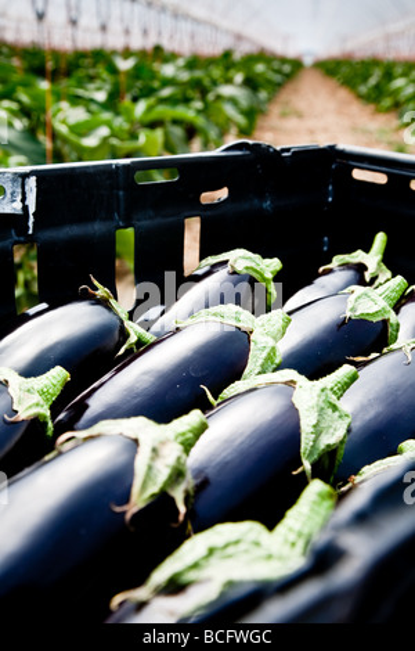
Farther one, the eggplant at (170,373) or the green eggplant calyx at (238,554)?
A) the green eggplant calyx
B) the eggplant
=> B
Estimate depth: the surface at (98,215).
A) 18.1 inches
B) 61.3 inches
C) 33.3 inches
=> C
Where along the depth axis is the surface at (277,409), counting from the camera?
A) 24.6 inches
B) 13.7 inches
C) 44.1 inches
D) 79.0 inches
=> A
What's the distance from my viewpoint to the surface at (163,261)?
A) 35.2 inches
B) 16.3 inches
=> A
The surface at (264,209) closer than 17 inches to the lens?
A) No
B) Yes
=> A
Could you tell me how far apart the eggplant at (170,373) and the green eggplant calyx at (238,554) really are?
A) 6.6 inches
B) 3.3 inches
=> A
